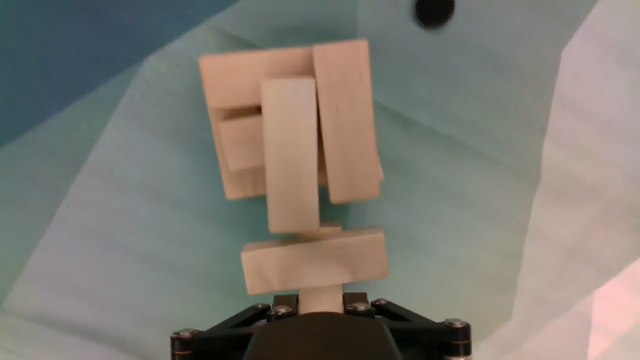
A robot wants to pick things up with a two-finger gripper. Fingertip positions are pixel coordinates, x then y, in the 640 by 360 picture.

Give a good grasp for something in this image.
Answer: [[207, 146], [376, 125]]

